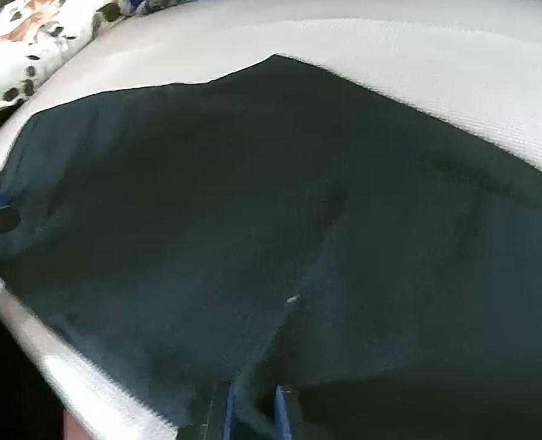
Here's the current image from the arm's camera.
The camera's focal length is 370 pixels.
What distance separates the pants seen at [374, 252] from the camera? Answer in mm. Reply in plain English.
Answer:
In this image, the depth of the pants seen at [374, 252] is roughly 151 mm.
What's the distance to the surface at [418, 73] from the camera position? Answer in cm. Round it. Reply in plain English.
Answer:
From the lens, the surface at [418, 73] is about 25 cm away.
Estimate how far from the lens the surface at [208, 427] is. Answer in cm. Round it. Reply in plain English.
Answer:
The distance between the lens and the surface at [208, 427] is 8 cm.
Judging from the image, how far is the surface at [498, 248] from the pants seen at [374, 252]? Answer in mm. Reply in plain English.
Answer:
The 3D distance between the surface at [498, 248] and the pants seen at [374, 252] comes to 56 mm.
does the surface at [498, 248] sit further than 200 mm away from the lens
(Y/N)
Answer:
N
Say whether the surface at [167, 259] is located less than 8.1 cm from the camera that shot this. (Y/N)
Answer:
N
